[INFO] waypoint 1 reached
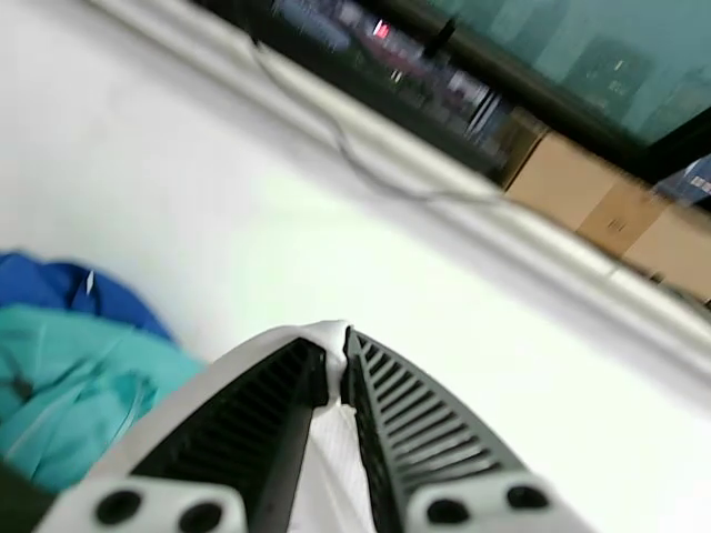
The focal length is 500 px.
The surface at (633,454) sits 16.2 in from the camera.
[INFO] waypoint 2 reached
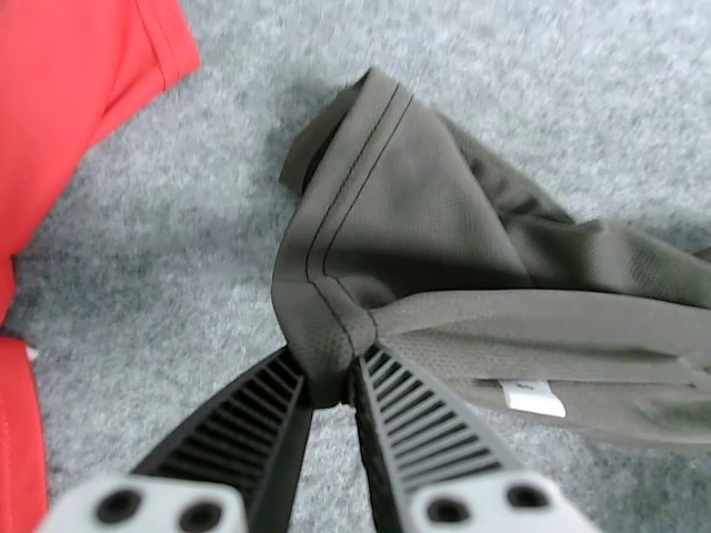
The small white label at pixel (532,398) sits 7.2 in from the camera.
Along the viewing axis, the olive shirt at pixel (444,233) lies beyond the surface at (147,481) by 4.6 in.
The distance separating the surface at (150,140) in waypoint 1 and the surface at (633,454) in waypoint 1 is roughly 17.6 in.
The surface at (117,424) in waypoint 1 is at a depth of 11.5 in.
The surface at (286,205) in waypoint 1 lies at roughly 14.1 in from the camera.
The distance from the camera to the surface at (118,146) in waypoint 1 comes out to 14.2 in.
